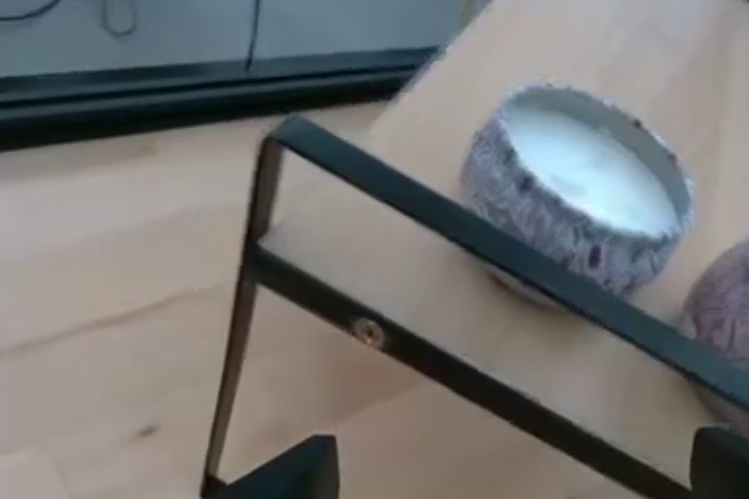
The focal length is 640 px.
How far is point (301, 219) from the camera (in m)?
0.164
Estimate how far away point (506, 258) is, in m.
0.132
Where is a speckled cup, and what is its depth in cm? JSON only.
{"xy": [614, 256], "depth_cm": 15.2}
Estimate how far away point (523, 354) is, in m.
0.164
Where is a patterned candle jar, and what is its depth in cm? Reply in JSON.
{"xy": [575, 179], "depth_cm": 16.4}
